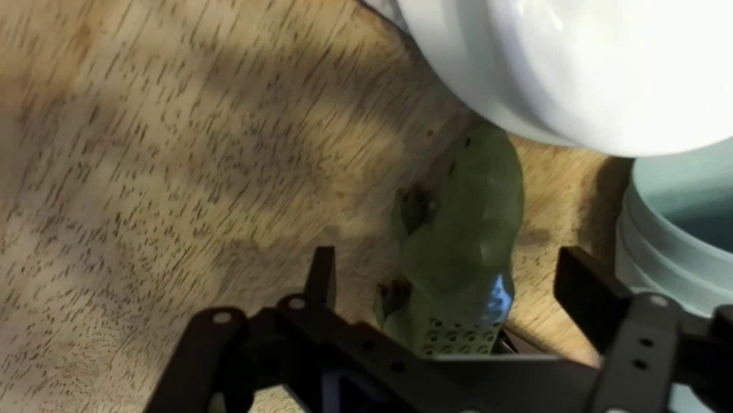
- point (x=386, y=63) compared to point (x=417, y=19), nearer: Point (x=417, y=19).
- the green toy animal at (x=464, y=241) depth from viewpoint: 6.2 inches.
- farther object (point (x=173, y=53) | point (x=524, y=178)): Point (x=524, y=178).
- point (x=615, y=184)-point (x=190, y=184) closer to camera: Point (x=190, y=184).
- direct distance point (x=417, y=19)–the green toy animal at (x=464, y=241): 3.1 inches.
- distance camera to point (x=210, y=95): 6.3 inches.
